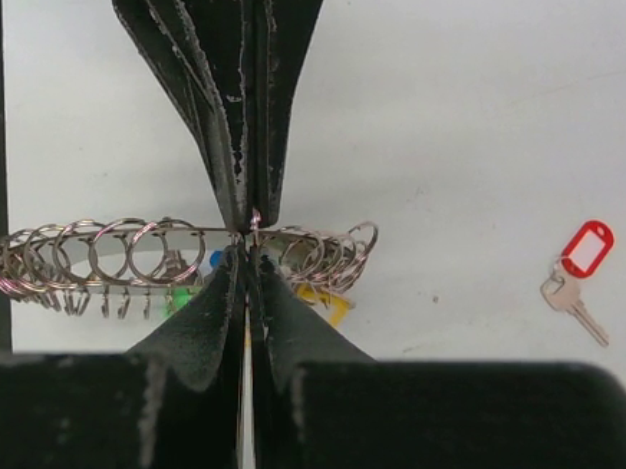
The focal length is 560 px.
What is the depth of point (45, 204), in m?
0.332
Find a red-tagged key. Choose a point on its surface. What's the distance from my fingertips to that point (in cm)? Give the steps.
Where the fingertips would meet: at (247, 258), depth ≈ 14.9 cm
Red-tagged key: at (582, 256), depth ≈ 36.8 cm
Ahead = object depth - fingertip depth = 36.8 - 14.9 = 21.9 cm
Right of the fingertips ≈ 21.9 cm
Down from the fingertips ≈ 2.4 cm
Straight-line distance = √(ahead² + right² + down²) = √(21.9² + 21.9² + 2.4²) = 31.1 cm
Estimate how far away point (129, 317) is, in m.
0.317
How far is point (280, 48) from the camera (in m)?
0.128
